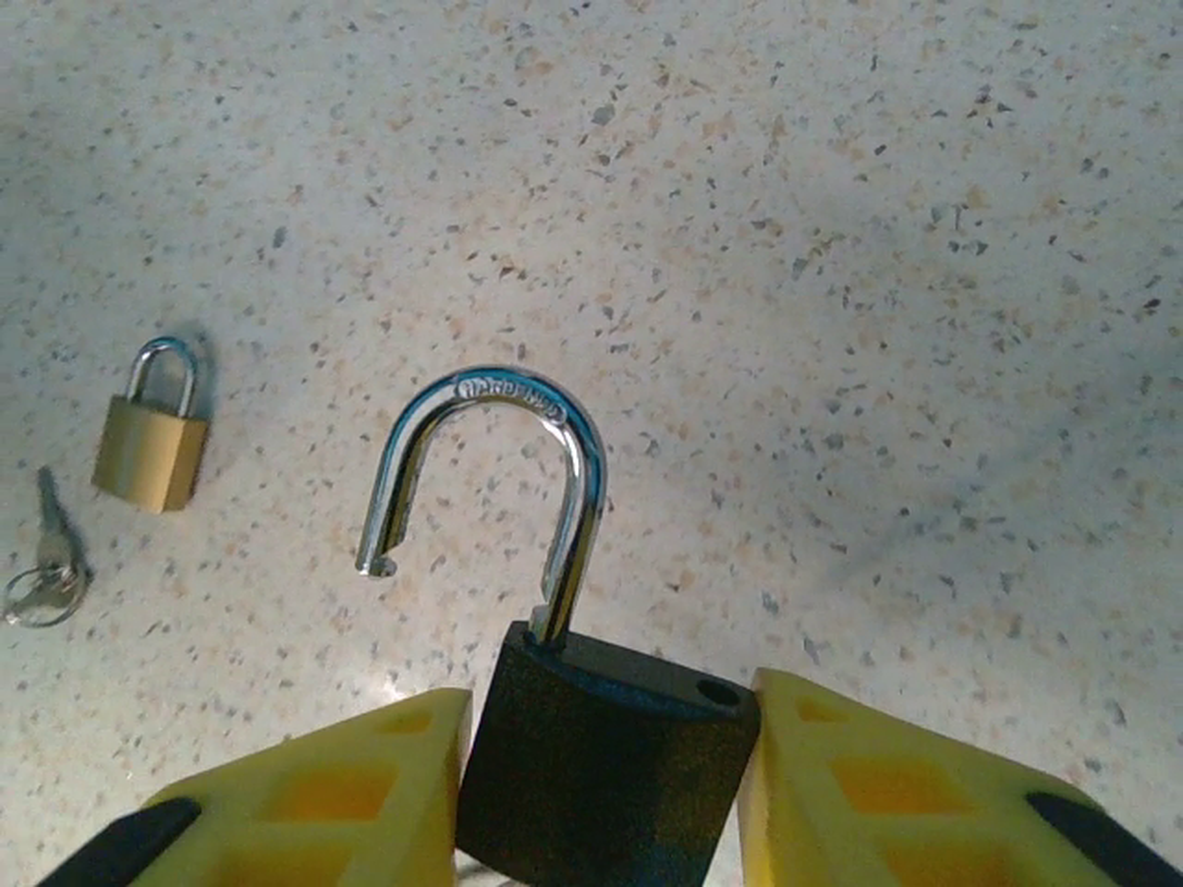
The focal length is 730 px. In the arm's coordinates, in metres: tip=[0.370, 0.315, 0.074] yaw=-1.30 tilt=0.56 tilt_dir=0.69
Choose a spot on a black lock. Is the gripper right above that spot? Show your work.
Black lock: pixel (609, 749)
Spot straight below the gripper: (604, 719)
Offset right in the picture ≈ 0.003 m
Offset up in the picture ≈ 0.000 m
Picture right, in the arm's axes = (cos(yaw), sin(yaw)) = (cos(-1.30), sin(-1.30)) = (0.267, -0.964)
Picture up, in the arm's axes = (-sin(yaw), cos(yaw)) = (0.964, 0.267)
Move = offset right * picture right + offset up * picture up = 0.003 * (0.267, -0.964) + 0.000 * (0.964, 0.267) = (0.001, -0.003) m
New position = tip + move = (0.370, 0.315) + (0.001, -0.003) = (0.371, 0.312) m
Length of the move = sqrt(0.001^2 + (-0.003)^2) = 0.003 m
Lined up (within 0.02 m)? 0.003 < 0.02, so yes
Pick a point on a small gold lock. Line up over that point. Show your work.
Small gold lock: pixel (150, 449)
Spot straight below the gripper: (604, 719)
Offset right in the picture ≈ -0.128 m
Offset up in the picture ≈ 0.040 m
Picture right, in the arm's axes = (cos(yaw), sin(yaw)) = (cos(-1.30), sin(-1.30)) = (0.267, -0.964)
Picture up, in the arm's axes = (-sin(yaw), cos(yaw)) = (0.964, 0.267)
Move = offset right * picture right + offset up * picture up = -0.128 * (0.267, -0.964) + 0.040 * (0.964, 0.267) = (0.004, 0.134) m
New position = tip + move = (0.370, 0.315) + (0.004, 0.134) = (0.374, 0.449) m
Length of the move = sqrt(0.004^2 + 0.134^2) = 0.134 m
Lined up to begin with (within 0.02 m)? 0.134 >= 0.02, so no
